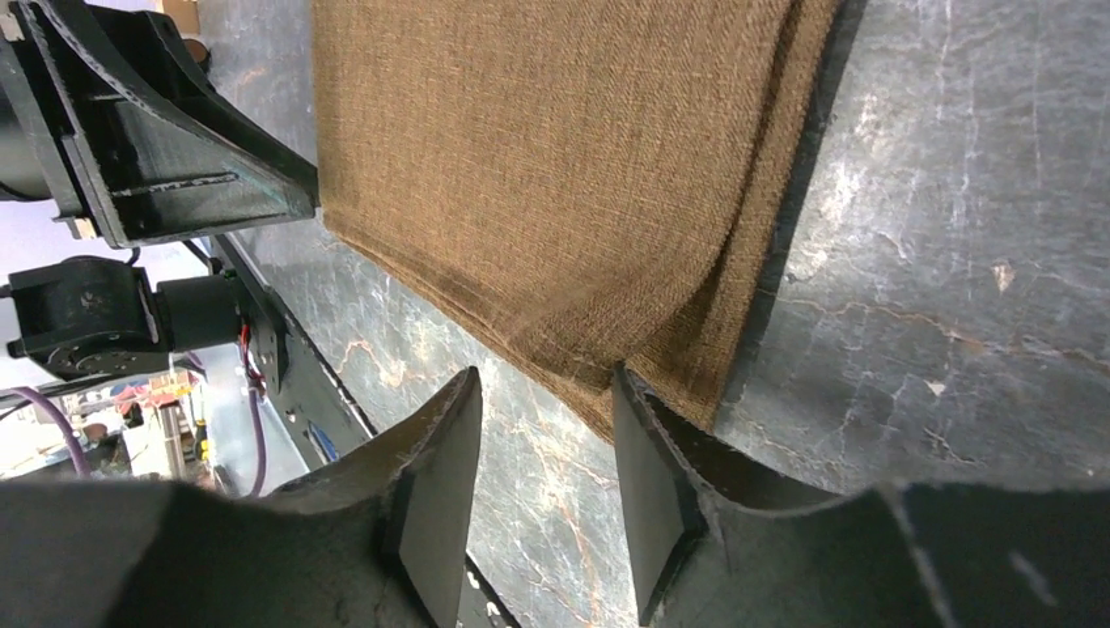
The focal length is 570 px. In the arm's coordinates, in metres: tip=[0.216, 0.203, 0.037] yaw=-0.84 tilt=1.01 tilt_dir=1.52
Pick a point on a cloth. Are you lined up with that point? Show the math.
Cloth: pixel (560, 136)
Spot straight below the gripper: (584, 367)
Gap right in the image: about -0.025 m
Gap up in the image: about 0.063 m
Image right, in the arm's axes = (cos(yaw), sin(yaw)) = (cos(-0.84), sin(-0.84)) = (0.667, -0.745)
Image up, in the arm's axes = (-sin(yaw), cos(yaw)) = (0.745, 0.667)
Move = gap right * image right + gap up * image up = -0.025 * (0.667, -0.745) + 0.063 * (0.745, 0.667) = (0.030, 0.061) m
Goal = tip + move = (0.216, 0.203) + (0.030, 0.061) = (0.246, 0.264) m
Distance to move = sqrt(0.030^2 + 0.061^2) = 0.068 m
Lined up (within 0.02 m)? 0.068 >= 0.02, so no
